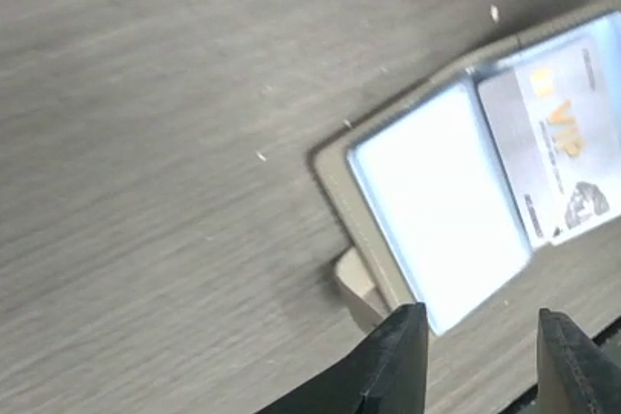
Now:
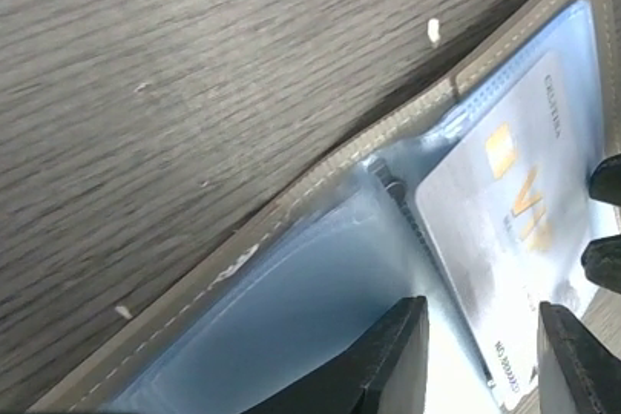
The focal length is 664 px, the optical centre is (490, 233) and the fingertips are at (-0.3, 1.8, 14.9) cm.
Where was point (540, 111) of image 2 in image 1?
[578, 69]
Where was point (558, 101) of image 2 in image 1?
[594, 67]
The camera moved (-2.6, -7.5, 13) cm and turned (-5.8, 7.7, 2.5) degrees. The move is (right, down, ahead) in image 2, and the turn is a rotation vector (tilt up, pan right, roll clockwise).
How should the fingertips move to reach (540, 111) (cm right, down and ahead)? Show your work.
Match in image 1: (578, 69)
Lens distortion: small
Corrected for the turn = (578, 69) rotated by (5.8, -7.7, -2.5) degrees = (481, -5)
Parallax in y = -5 - 111 = -116 px
Pixels from centre = -5 - 233 = -238 px
Depth = (focal length · move down - pixels from centre · move ahead) / parallax = (664 · (-7.5) - (-238) · 13) / (-116) = (-4980 - (-3094)) / (-116) = -1886 / (-116) = 16.3 cm
Right of the camera = (x - centre x) · depth / focal length = (540 - 490) · 16.3 / 664 = 1.2 cm
Down from the camera = (y - centre y) · depth / focal length = (111 - 233) · 16.3 / 664 = -3.0 cm
From the fingertips = (right, down, depth) - fingertips = (1.2, -3.0, 16.3) - (-0.3, 1.8, 14.9) = (1.5, -4.8, 1.4) cm
Between the fingers? no
